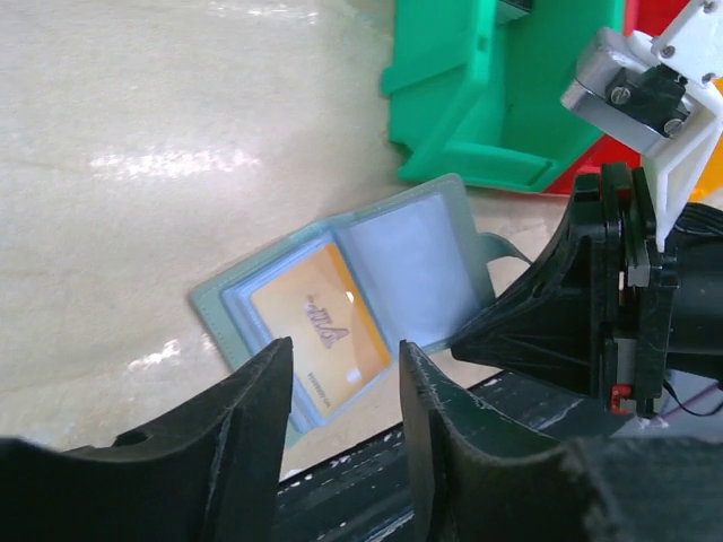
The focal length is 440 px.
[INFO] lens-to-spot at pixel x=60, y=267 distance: 0.181m
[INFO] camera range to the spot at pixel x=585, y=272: 0.188m
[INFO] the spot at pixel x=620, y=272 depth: 0.175m
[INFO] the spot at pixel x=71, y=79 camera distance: 0.177m
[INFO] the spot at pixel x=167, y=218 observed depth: 0.203m
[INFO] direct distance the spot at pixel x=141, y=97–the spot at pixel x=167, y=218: 0.053m
